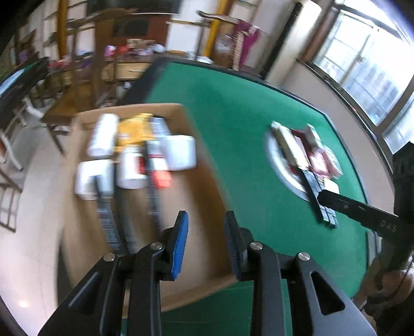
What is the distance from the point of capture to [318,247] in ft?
0.78

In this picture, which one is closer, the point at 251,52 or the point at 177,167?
the point at 177,167

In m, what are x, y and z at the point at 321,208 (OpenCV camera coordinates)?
(0.252, 0.075, 0.278)

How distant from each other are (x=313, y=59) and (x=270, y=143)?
6.759 ft

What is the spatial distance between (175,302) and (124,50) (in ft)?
7.56

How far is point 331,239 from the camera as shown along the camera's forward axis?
25.4 centimetres

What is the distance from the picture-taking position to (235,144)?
31.7 centimetres

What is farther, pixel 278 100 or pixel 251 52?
pixel 251 52

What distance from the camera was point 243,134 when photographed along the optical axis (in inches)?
13.52

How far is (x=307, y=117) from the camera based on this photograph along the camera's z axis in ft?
1.74

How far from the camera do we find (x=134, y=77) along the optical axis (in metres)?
1.45

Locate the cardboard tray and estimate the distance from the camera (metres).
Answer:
(199, 166), 0.243 metres

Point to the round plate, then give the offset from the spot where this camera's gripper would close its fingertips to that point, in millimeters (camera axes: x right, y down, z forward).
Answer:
(278, 166), offset (155, -53, 188)

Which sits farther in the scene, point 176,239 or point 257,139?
point 257,139

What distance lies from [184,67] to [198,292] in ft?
2.03

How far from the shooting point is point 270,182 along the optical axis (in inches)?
11.37

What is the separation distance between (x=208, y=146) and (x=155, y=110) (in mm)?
119

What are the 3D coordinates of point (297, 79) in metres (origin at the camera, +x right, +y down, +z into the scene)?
(1.130, -1.176, 1.485)

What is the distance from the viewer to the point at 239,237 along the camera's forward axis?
0.271 feet
